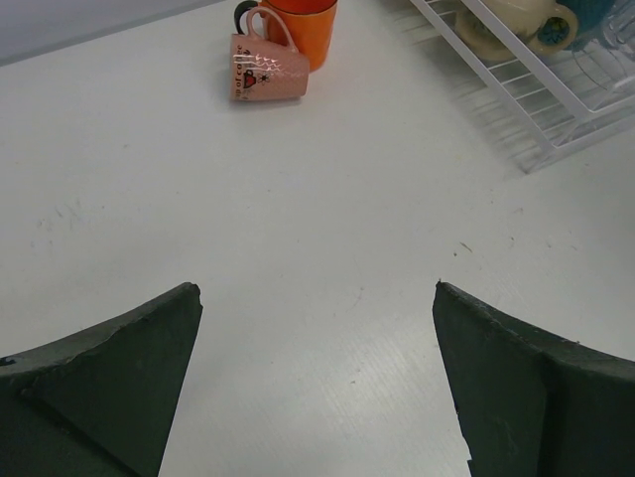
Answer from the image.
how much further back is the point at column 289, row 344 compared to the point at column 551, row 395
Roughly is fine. around 0.29 m
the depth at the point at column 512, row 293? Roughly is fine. around 0.40 m
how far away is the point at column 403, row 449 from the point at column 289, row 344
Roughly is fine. around 0.13 m
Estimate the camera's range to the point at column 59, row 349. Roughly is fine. around 0.08 m
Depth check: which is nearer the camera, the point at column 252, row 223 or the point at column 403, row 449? the point at column 403, row 449
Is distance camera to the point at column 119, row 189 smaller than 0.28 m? nope
